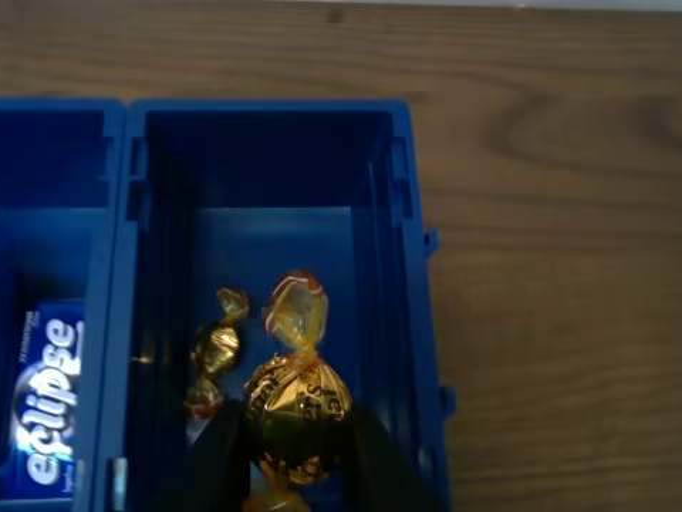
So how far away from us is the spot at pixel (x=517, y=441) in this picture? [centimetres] 22.2 cm
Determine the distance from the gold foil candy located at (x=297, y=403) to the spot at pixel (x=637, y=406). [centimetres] 22.0 cm
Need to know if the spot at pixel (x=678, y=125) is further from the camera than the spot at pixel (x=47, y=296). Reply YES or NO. YES
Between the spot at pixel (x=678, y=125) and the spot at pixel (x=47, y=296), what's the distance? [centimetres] 36.2 cm
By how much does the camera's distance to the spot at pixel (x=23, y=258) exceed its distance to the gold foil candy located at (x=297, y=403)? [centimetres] 12.3 cm
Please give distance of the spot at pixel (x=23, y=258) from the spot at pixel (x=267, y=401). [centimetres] 18.5 cm
